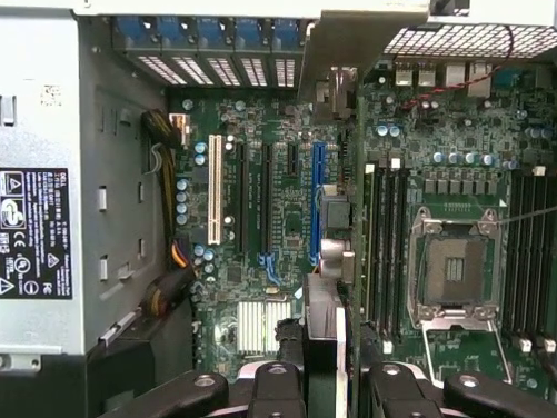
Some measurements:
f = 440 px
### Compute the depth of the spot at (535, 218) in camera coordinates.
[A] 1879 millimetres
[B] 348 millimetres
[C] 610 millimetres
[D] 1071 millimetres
[B] 348 millimetres

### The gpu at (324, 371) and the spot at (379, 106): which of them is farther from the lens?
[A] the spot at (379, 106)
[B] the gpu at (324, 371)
[A] the spot at (379, 106)

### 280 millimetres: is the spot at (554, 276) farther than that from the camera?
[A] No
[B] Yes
[B] Yes

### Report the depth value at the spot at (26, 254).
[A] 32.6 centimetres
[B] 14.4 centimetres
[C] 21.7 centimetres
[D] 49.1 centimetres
[C] 21.7 centimetres

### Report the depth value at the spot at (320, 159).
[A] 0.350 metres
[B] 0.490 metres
[A] 0.350 metres

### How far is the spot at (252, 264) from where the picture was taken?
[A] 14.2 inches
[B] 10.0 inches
[A] 14.2 inches

